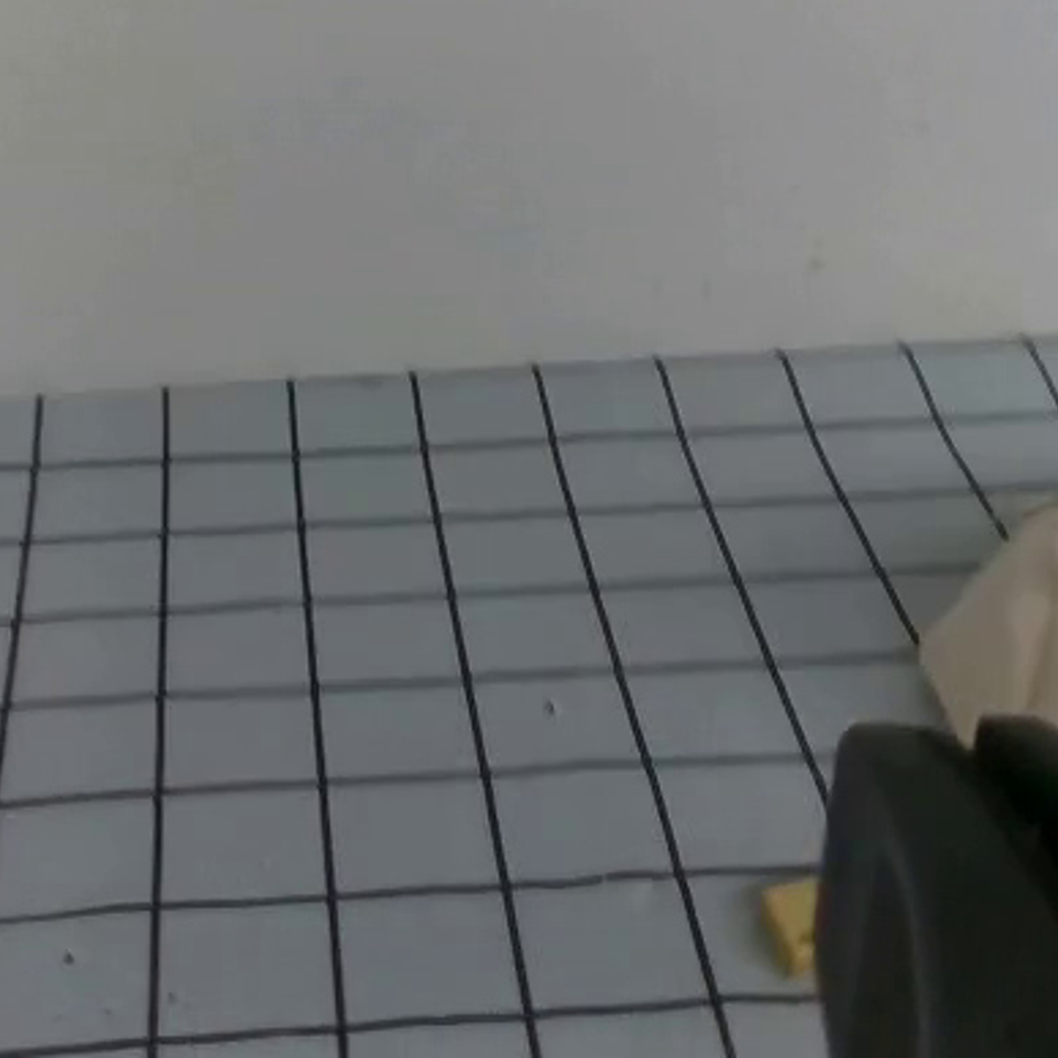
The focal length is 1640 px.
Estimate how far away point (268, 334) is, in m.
0.650
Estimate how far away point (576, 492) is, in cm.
60.8
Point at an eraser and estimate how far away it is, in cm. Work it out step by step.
Location: (786, 920)
Edges: (788, 882), (788, 977)
Apparent span = 977 − 882 = 95 px
Real span ≈ 2.5 cm
Distance = focal length × real span / apparent span = 1640 × 2.5 / 95 = 43.2 cm
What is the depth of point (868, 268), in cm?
65.7
